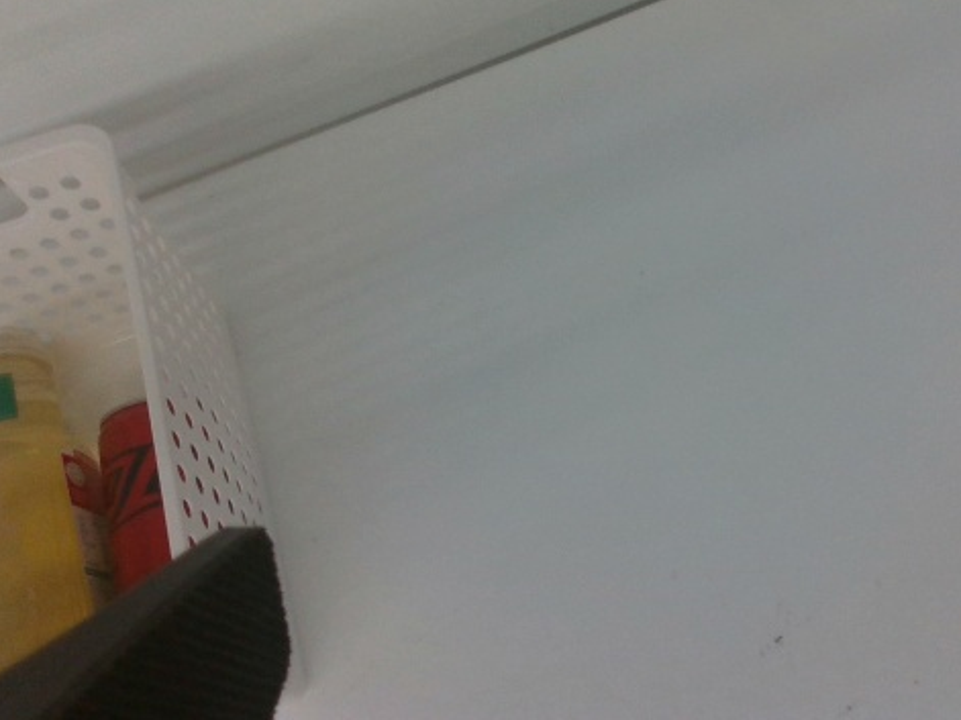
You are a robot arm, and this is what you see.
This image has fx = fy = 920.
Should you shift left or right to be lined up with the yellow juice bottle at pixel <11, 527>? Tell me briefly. Left!
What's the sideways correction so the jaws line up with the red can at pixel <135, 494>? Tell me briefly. 21 cm to the left.
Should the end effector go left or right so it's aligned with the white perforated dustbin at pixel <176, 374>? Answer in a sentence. The answer is left.
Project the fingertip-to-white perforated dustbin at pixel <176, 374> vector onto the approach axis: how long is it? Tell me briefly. The white perforated dustbin at pixel <176, 374>: 28 cm.
